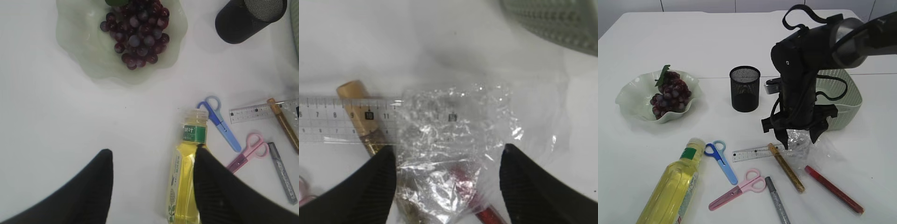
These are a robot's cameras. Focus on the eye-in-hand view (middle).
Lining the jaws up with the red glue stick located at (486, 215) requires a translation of 3 centimetres to the right and 8 centimetres down.
